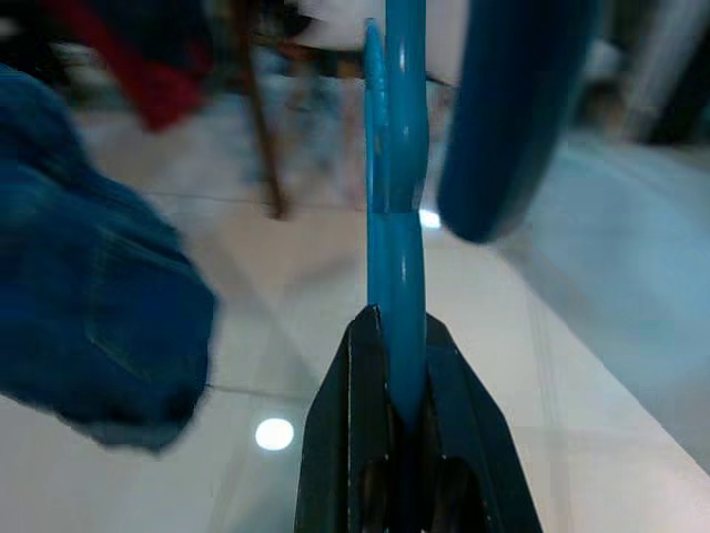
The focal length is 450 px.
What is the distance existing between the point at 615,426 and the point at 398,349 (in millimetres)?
948

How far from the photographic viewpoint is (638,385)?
0.88 m

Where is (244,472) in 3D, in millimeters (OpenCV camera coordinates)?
(-201, 383, 817)

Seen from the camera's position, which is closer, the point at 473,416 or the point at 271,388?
the point at 473,416

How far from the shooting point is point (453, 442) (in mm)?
65

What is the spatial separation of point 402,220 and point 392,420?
0.115 feet

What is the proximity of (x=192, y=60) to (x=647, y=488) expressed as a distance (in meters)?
1.14

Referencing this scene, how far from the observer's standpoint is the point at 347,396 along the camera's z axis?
71 mm

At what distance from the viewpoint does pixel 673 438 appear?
822 millimetres

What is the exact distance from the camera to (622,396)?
2.849 feet

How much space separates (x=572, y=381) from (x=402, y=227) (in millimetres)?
946

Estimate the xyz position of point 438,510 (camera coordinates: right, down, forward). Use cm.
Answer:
(1.2, 3.7, 6.6)

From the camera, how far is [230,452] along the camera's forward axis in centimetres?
83.6

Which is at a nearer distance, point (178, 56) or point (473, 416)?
point (473, 416)

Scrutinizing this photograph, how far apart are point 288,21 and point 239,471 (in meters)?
0.87

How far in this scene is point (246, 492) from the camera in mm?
798

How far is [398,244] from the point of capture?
81 millimetres

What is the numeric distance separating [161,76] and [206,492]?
2.580 ft

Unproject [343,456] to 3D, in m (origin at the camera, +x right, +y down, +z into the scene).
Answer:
(-0.002, 0.028, 0.063)

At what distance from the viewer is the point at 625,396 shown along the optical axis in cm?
86.8

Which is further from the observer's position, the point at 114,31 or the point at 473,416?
the point at 114,31
